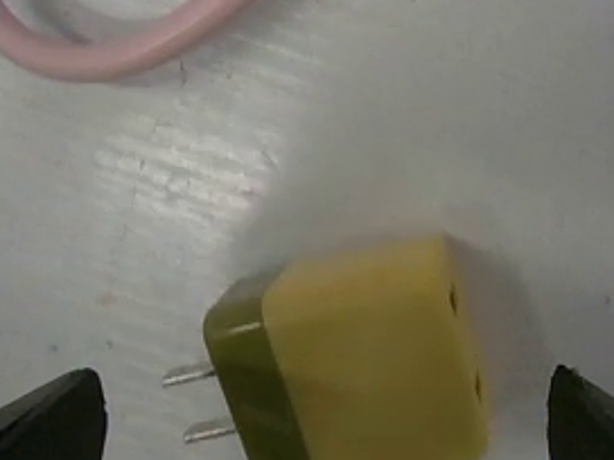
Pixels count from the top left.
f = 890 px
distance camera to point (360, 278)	15.4 cm
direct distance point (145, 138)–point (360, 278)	5.5 cm
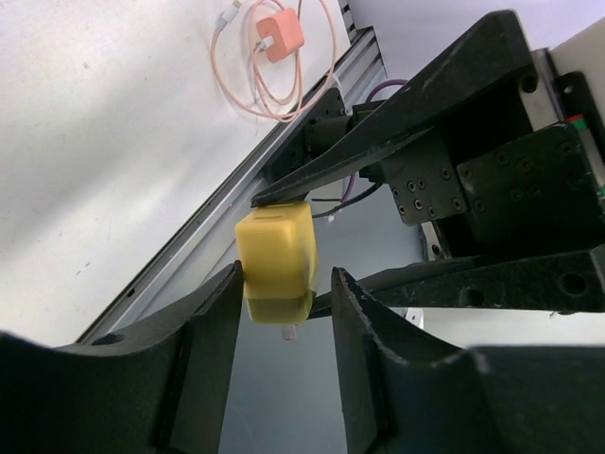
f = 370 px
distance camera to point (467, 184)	15.7 cm
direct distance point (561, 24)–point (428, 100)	54.4 cm
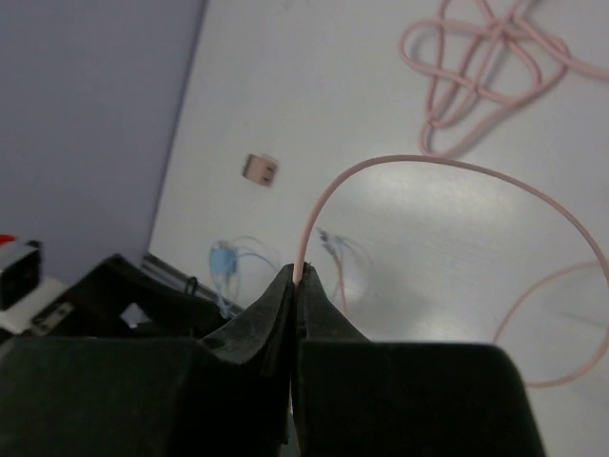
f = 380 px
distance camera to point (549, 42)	39.0 cm
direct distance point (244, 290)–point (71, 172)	39.2 cm
